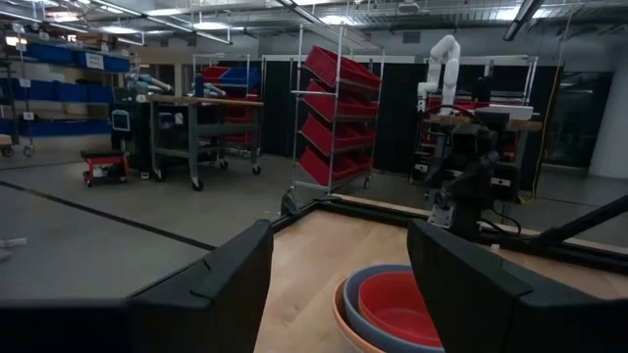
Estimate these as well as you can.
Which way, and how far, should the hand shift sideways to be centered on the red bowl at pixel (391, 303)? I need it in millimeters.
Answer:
76 millimeters right
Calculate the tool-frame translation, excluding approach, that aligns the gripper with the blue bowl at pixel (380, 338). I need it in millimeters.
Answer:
43 millimeters right; 162 millimeters down
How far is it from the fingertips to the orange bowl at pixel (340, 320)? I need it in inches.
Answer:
8.5 inches
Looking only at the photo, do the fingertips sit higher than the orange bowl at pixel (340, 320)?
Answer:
yes
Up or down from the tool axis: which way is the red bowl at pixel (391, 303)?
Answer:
down
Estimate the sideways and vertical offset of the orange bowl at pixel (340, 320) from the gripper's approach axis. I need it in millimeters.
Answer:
12 millimeters right; 168 millimeters down
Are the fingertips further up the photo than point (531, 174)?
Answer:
no
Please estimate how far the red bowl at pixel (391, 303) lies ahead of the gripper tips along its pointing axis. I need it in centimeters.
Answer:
20.2 centimeters
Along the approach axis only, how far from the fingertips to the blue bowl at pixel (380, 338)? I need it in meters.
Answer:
0.108 meters
